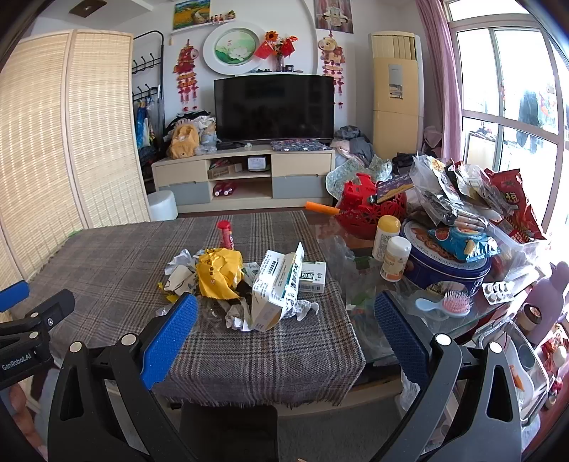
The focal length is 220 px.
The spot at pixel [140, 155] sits 1669 mm from the camera.
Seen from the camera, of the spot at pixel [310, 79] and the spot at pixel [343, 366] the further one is the spot at pixel [310, 79].
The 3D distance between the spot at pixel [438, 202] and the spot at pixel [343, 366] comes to 374 mm.
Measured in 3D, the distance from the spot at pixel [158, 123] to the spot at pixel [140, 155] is 371 mm.
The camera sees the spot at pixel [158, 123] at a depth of 1691 mm.
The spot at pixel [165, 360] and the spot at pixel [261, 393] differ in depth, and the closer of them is the spot at pixel [165, 360].
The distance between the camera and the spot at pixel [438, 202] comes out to 380 mm.
